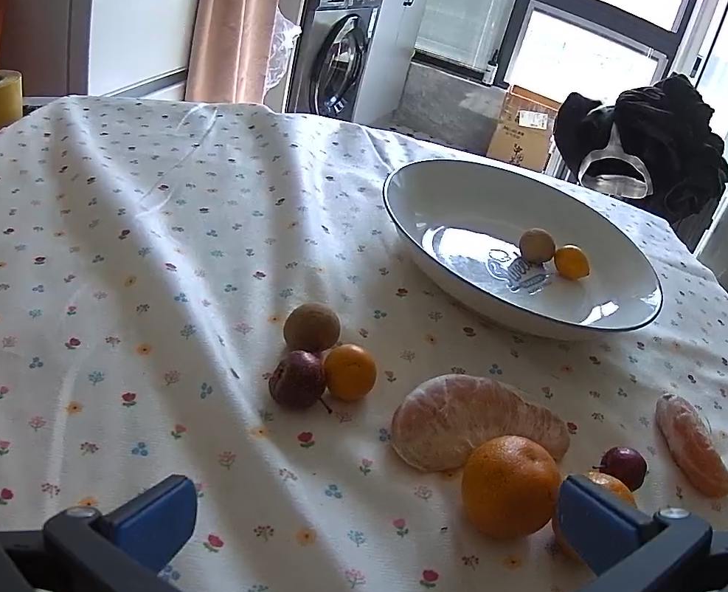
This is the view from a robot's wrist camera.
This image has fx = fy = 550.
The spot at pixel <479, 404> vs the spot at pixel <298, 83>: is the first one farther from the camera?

no

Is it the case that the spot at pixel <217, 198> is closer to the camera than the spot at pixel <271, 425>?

no

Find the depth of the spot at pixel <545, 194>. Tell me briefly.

I'd estimate 44.3 centimetres.

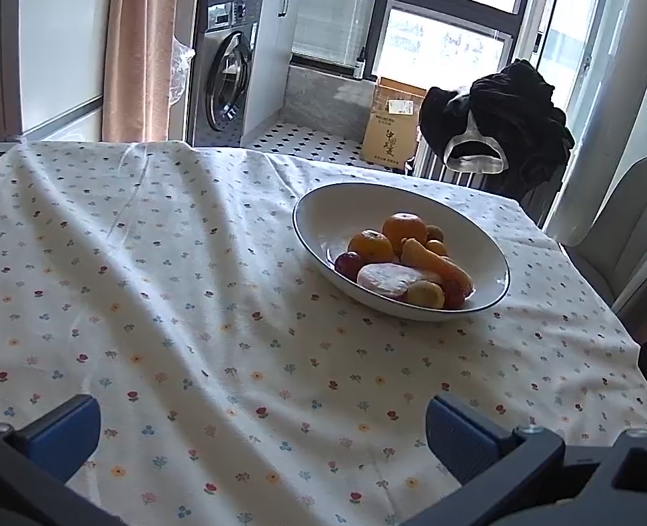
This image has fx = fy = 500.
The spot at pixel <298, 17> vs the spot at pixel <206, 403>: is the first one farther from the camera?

yes

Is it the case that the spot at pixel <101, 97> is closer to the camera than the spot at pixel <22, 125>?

no

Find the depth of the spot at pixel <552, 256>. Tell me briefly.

I'd estimate 58.1 centimetres.

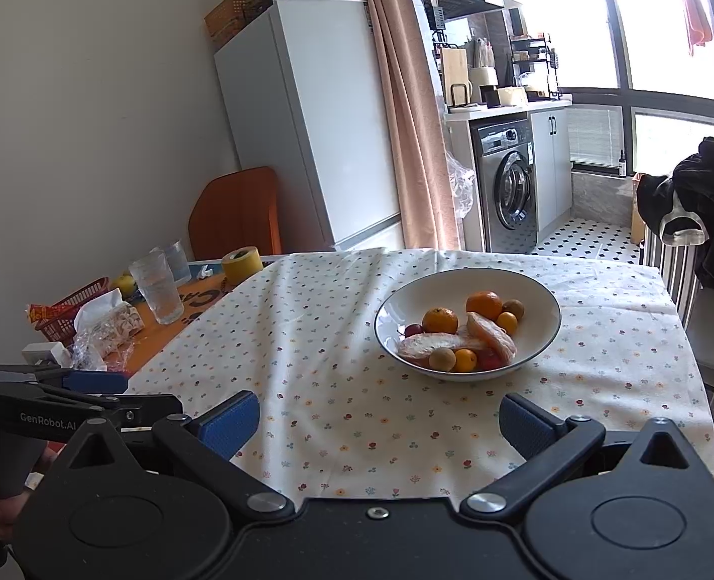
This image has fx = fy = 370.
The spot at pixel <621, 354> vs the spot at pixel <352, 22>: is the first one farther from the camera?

no

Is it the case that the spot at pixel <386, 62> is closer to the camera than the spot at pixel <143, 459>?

no

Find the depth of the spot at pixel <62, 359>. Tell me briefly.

I'd estimate 50.1 centimetres.

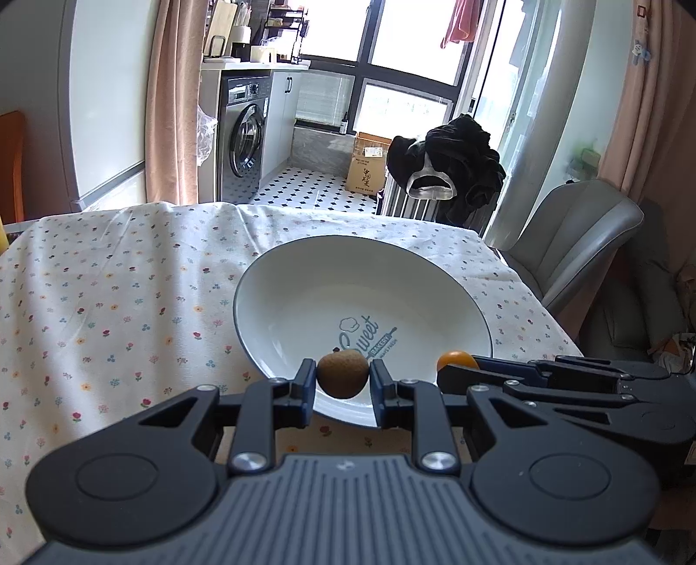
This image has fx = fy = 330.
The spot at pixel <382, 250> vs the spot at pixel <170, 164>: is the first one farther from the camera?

no

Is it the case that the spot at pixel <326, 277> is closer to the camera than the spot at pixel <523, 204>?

yes

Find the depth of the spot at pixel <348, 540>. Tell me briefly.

I'd estimate 3.9 centimetres.

